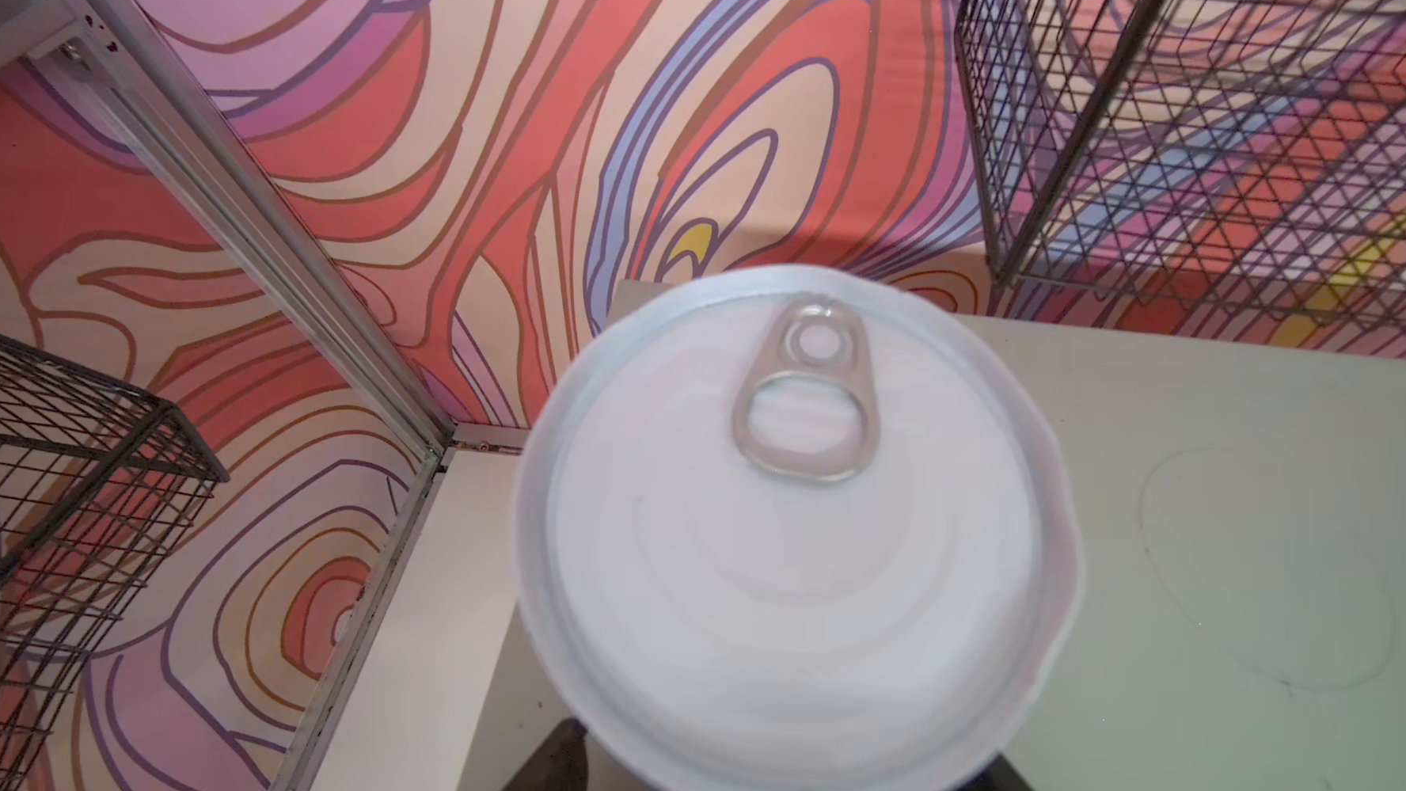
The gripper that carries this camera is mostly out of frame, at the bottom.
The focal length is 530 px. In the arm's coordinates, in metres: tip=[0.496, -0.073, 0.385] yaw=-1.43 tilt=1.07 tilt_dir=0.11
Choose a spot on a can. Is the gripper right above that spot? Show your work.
Can: pixel (712, 439)
Spot straight below the gripper: (748, 768)
Offset right in the picture ~ -0.008 m
Offset up in the picture ~ 0.044 m
Picture right, in the arm's axes = (cos(yaw), sin(yaw)) = (cos(-1.43), sin(-1.43)) = (0.140, -0.990)
Picture up, in the arm's axes = (-sin(yaw), cos(yaw)) = (0.990, 0.140)
Move = offset right * picture right + offset up * picture up = -0.008 * (0.140, -0.990) + 0.044 * (0.990, 0.140) = (0.042, 0.014) m
Target = tip + move = (0.496, -0.073) + (0.042, 0.014) = (0.538, -0.059) m
Distance to move = sqrt(0.042**2 + 0.014**2) = 0.044 m
Lined up (within 0.02 m)? 0.044 >= 0.02, so no
